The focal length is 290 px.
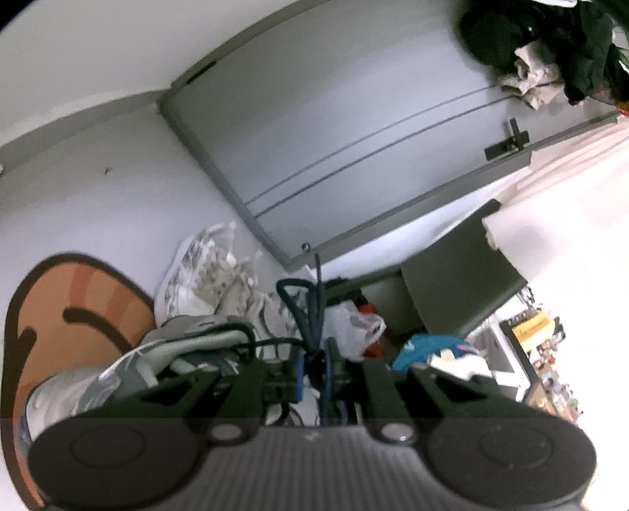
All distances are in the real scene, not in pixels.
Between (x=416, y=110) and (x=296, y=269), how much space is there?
0.665 m

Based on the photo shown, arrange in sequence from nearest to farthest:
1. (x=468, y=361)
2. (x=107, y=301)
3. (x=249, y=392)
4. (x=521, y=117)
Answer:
(x=249, y=392) < (x=107, y=301) < (x=468, y=361) < (x=521, y=117)

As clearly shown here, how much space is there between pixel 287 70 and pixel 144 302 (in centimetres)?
66.5

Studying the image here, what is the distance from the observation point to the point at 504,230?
2.076 ft

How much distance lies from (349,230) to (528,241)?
1.852 ft

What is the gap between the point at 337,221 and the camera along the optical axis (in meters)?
0.936

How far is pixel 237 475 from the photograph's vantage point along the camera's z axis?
0.148ft

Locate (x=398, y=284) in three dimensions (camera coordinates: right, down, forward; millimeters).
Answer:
(321, 33, 1088)

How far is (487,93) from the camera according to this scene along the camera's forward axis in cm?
65.3

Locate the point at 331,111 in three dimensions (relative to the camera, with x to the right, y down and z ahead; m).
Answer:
(0.047, -0.455, 0.718)

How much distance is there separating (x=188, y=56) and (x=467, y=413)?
0.793 meters

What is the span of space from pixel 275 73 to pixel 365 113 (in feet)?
0.897

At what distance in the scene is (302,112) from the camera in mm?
717

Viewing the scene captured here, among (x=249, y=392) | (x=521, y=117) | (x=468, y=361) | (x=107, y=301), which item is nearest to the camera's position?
(x=249, y=392)

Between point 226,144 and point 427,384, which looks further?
point 226,144

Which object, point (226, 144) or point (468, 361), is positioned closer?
point (468, 361)

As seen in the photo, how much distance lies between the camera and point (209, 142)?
750 mm

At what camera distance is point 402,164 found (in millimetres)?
818

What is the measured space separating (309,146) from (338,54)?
11.37 inches

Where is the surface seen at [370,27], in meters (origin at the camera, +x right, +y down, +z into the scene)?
(0.150, -0.666, 0.560)

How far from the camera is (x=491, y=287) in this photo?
26.79 inches

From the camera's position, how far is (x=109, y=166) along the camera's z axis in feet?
1.390

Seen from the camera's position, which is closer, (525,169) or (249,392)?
(249,392)
